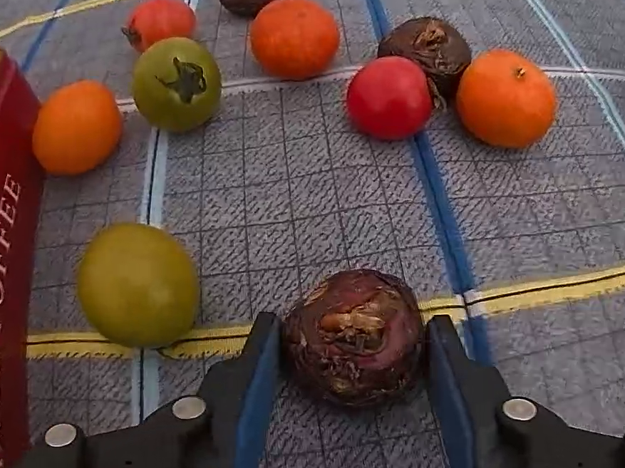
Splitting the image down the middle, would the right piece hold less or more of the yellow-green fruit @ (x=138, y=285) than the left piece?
Less
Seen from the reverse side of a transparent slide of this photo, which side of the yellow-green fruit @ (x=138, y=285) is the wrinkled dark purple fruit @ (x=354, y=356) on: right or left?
Left
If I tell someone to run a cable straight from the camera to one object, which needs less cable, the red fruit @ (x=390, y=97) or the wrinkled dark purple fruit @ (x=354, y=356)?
The wrinkled dark purple fruit
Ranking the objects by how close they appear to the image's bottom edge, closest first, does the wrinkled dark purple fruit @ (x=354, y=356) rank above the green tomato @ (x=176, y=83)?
Yes
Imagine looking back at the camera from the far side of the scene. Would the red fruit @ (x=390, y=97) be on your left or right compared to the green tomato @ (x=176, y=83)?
Left
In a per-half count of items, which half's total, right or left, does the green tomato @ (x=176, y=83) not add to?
Right
